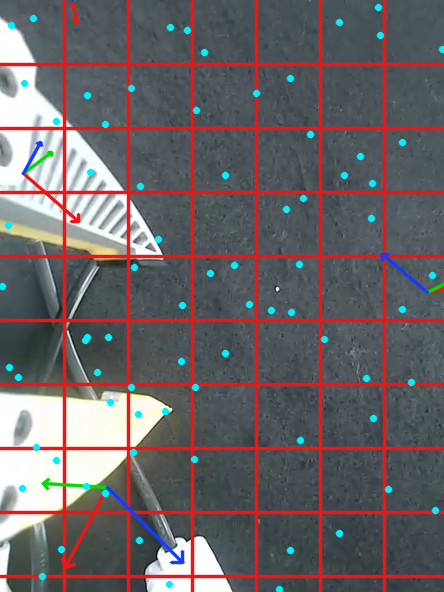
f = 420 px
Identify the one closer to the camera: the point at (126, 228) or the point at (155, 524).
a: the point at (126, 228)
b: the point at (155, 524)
a
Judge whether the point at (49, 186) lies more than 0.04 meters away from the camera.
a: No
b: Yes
b
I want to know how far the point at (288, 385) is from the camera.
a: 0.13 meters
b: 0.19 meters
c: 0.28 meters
b
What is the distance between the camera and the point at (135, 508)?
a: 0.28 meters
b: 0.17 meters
b
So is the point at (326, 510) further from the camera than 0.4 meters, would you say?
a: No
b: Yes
a
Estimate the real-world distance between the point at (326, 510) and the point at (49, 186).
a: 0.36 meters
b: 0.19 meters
b
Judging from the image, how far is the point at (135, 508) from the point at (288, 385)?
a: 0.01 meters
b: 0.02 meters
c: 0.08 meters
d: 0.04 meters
c
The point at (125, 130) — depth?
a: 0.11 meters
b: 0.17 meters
b
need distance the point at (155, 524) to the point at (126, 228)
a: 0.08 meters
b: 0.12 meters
b
